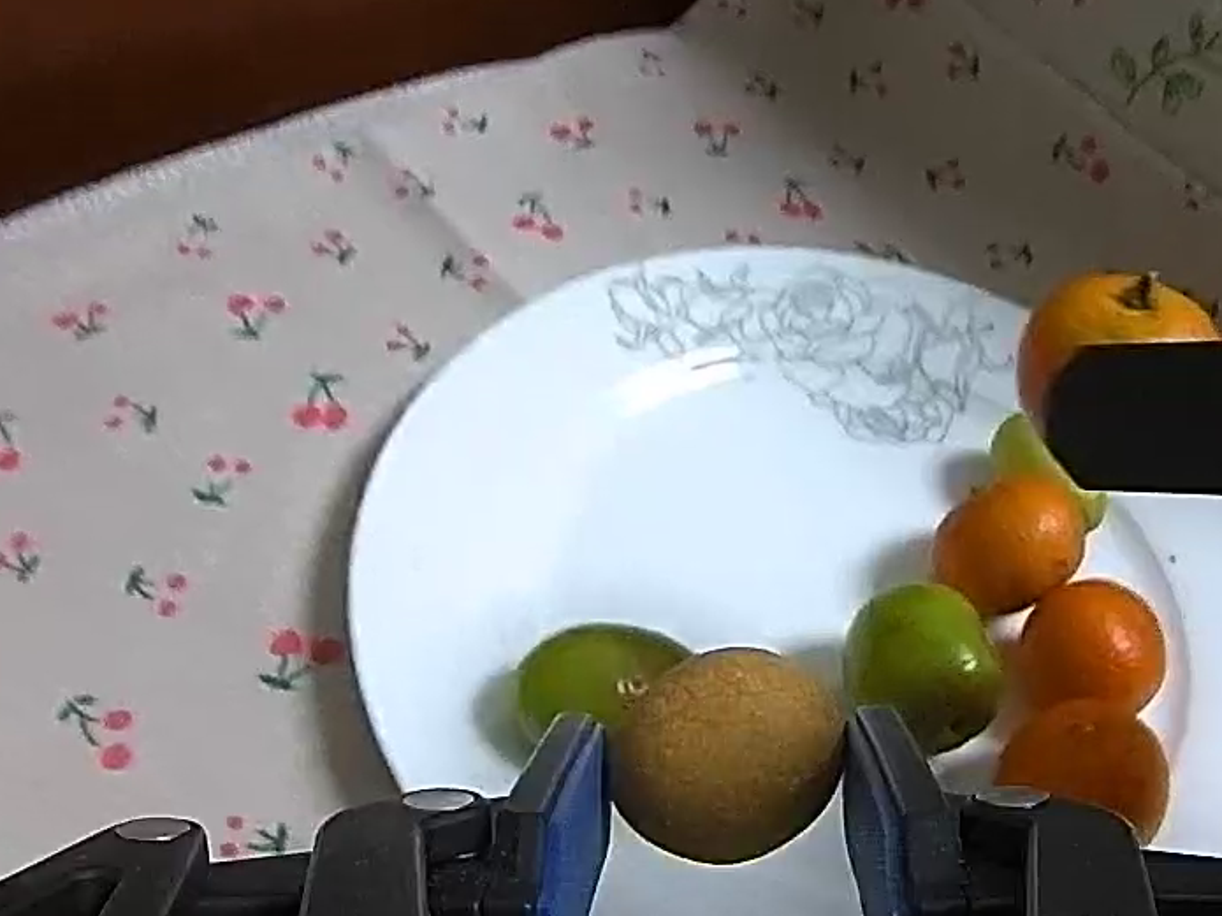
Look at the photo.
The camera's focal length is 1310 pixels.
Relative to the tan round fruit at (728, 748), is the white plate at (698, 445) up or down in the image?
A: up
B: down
A: up
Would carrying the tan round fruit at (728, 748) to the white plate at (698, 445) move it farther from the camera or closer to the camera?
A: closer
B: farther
B: farther
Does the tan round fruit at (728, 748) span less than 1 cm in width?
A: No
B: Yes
A: No
